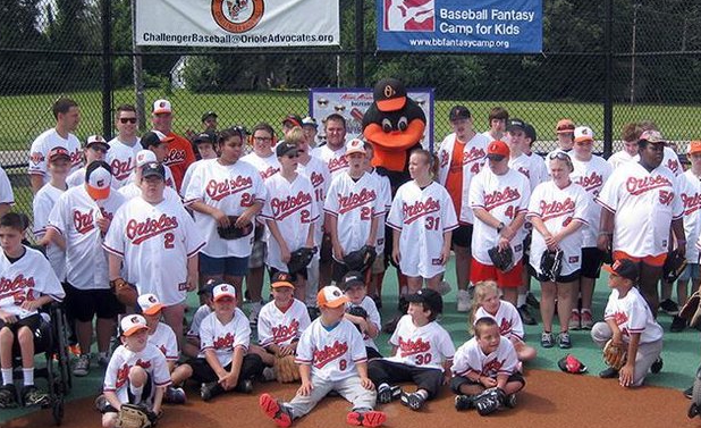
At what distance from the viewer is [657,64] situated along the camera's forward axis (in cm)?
2301

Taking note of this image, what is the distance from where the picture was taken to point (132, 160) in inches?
347

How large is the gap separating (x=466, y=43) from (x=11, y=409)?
652 cm

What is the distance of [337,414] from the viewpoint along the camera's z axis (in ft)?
21.8

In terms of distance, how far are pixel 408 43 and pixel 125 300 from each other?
16.7 feet

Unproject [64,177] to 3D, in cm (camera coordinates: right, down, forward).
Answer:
(-233, -29, 780)

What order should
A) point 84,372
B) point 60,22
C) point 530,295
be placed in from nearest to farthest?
point 84,372
point 530,295
point 60,22

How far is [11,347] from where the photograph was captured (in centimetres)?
653

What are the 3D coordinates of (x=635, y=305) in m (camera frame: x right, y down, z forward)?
(2.19, 0.70, 7.11)

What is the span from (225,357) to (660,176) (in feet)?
13.1

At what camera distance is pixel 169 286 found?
24.0ft

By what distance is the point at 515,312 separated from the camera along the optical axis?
7420 millimetres

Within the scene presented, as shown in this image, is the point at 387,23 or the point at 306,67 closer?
the point at 387,23

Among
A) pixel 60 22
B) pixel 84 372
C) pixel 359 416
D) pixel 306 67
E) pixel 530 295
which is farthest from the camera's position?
pixel 306 67

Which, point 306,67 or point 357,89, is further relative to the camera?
point 306,67

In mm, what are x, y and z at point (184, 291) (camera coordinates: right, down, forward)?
(-1306, 608, 7455)

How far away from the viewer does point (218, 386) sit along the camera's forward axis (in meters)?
7.05

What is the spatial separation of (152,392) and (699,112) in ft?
82.7

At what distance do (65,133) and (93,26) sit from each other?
5.57m

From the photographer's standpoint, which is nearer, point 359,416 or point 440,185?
point 359,416

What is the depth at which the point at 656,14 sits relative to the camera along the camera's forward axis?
57.4ft

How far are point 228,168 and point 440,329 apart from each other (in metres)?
2.45

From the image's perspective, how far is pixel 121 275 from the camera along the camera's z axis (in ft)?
24.4
